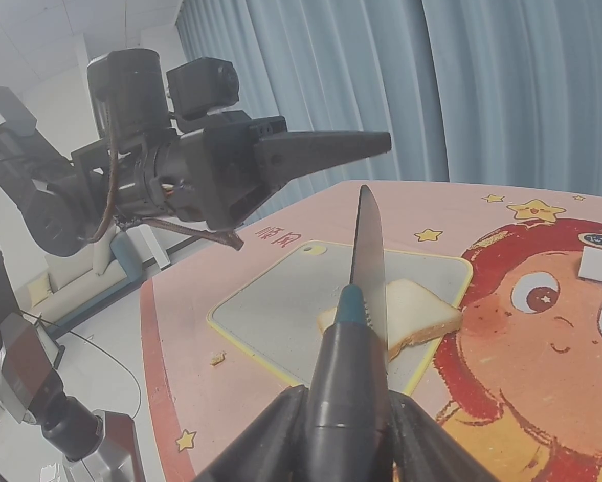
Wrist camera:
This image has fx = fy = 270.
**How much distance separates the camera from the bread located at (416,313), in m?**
0.194 meters

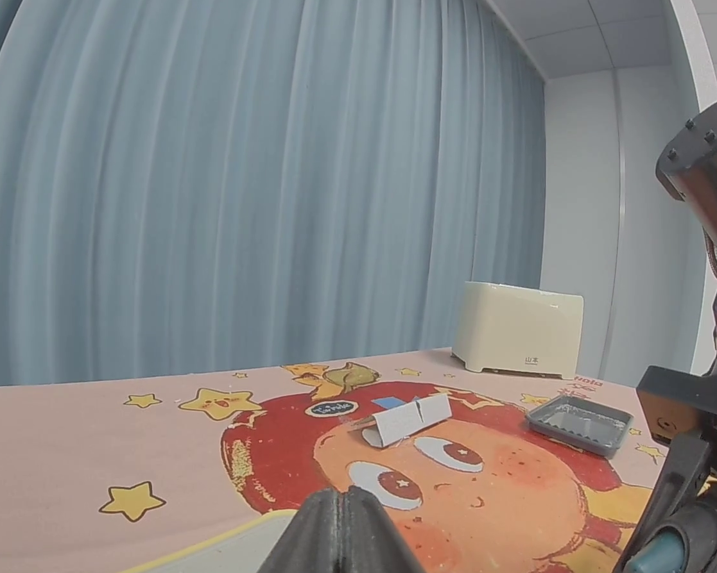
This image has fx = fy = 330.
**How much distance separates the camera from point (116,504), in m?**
0.137 meters

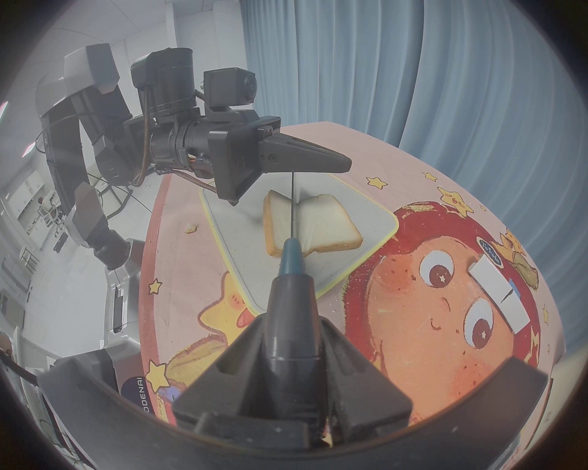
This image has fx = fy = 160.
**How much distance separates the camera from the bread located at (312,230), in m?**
0.163 meters

